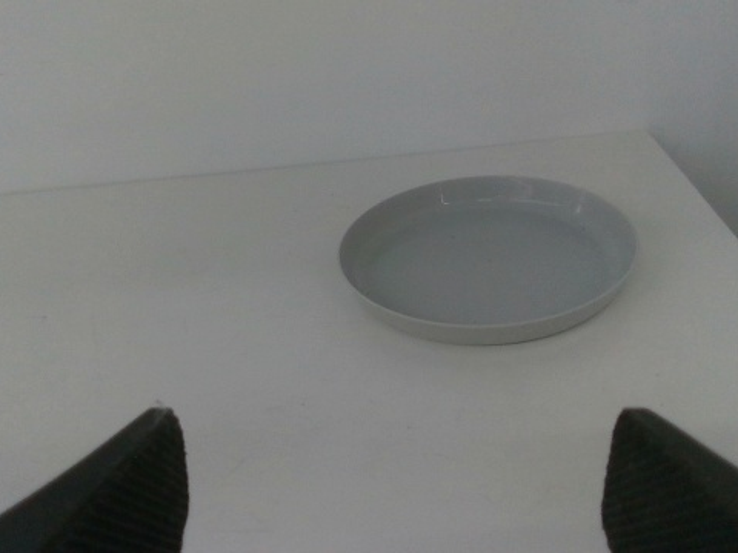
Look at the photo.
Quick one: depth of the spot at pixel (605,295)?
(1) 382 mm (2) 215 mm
1

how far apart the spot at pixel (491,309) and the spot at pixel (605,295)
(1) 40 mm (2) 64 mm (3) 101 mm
2

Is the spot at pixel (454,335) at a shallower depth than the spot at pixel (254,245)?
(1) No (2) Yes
2

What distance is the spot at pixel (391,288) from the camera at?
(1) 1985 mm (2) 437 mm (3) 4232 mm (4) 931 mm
2

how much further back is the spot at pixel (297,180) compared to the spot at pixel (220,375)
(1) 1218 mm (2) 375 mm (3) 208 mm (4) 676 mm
3

